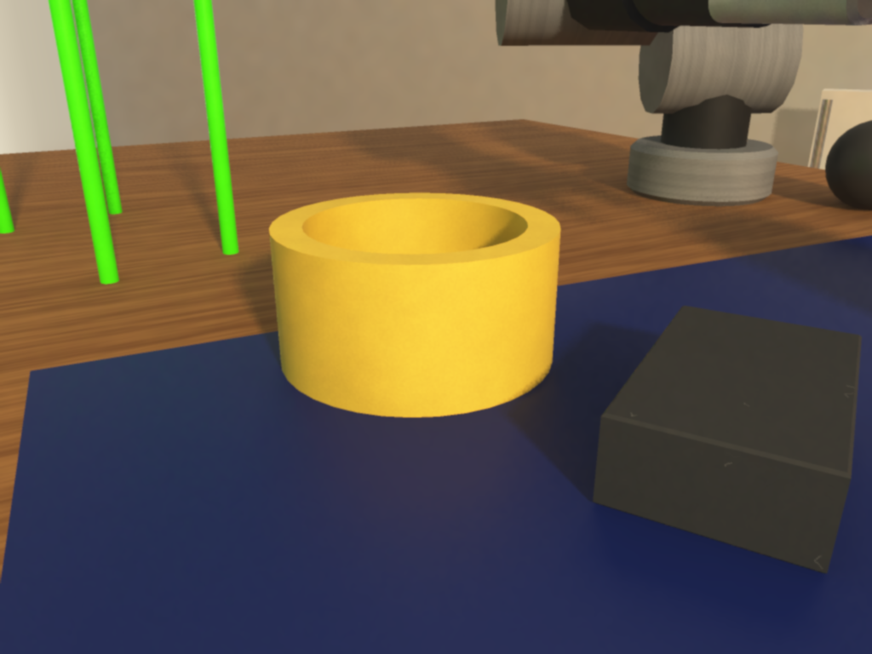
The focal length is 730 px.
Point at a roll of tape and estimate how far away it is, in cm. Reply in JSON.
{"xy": [415, 303], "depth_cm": 20.5}
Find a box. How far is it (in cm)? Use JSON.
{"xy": [737, 434], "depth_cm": 16.0}
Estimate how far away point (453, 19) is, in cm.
309.4
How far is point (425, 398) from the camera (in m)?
0.217
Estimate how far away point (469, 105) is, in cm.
318.4
